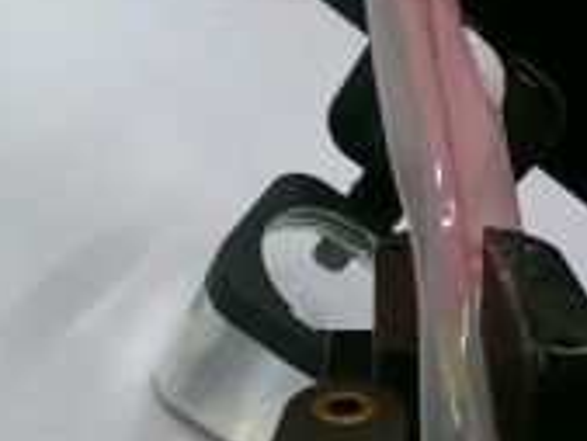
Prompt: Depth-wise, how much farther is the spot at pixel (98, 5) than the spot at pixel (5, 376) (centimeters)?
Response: approximately 15.7 cm

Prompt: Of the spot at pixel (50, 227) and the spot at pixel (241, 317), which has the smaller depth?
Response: the spot at pixel (241, 317)

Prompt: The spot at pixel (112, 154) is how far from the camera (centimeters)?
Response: approximately 37.2 cm

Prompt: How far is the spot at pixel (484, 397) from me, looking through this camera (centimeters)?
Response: approximately 8.3 cm

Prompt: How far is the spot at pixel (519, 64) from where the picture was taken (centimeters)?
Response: approximately 25.2 cm

